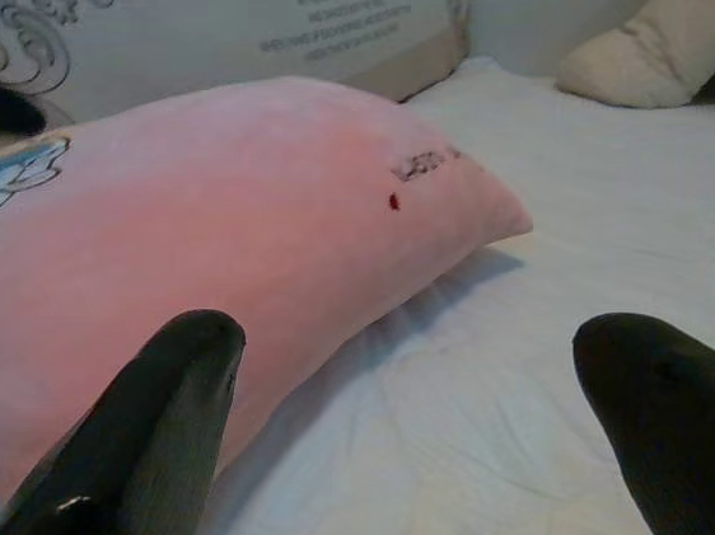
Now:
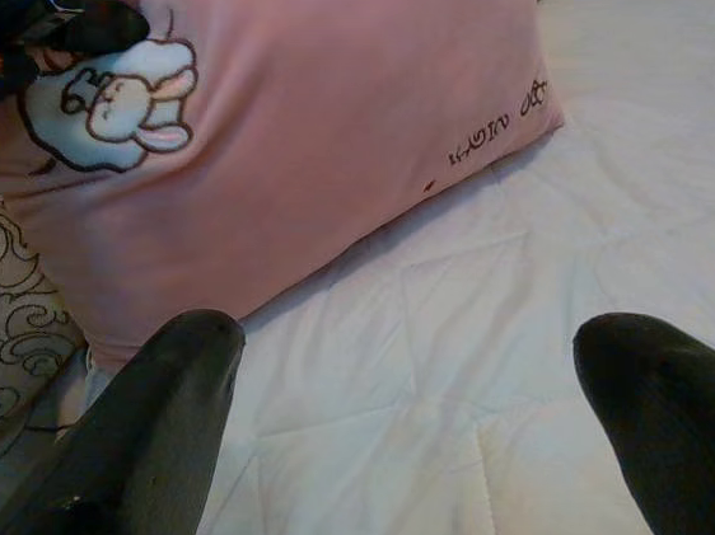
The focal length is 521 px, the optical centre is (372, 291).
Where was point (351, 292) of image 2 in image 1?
hidden
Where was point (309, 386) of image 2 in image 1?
hidden
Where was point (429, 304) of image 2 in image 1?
hidden
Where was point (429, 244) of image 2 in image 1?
hidden
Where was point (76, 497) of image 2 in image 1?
on the gripper
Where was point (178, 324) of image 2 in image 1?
on the gripper
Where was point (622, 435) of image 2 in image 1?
on the gripper
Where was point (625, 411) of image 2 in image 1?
on the gripper
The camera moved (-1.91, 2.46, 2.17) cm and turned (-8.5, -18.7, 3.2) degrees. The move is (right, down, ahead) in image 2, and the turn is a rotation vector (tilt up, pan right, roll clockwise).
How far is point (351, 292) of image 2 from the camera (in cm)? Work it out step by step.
In image 1: hidden, so can't triangulate
Depth by eye: about 32.3 cm
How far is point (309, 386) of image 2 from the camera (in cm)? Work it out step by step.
In image 1: hidden, so can't triangulate
Depth by eye: about 28.4 cm
